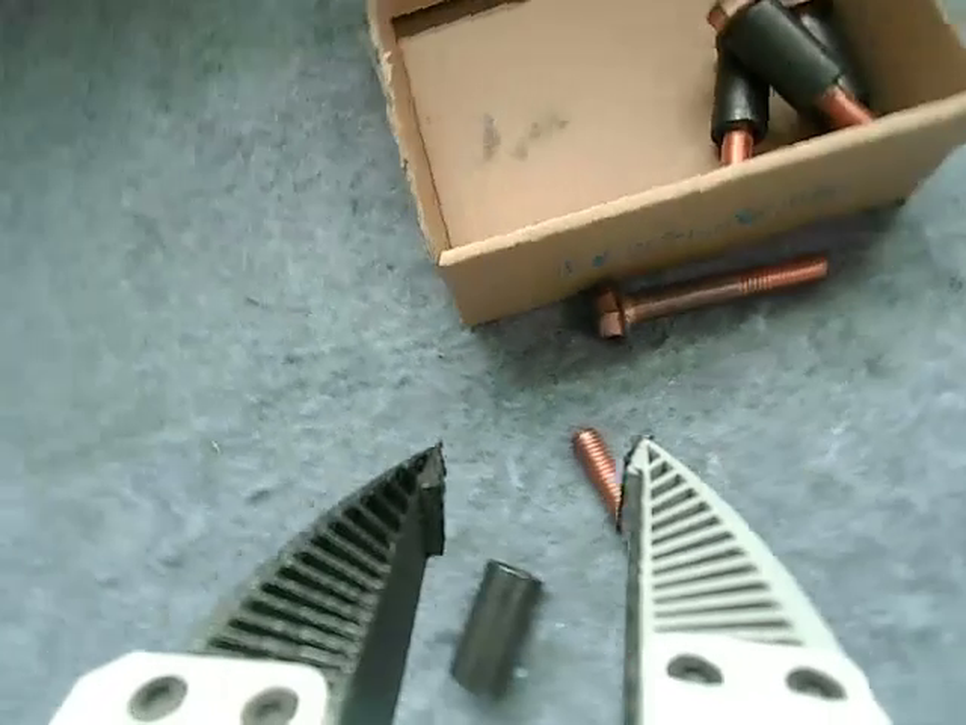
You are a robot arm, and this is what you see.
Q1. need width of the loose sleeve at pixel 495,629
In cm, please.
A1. I'd say 1.7 cm.

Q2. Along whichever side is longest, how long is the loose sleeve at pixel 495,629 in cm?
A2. About 3.4 cm.

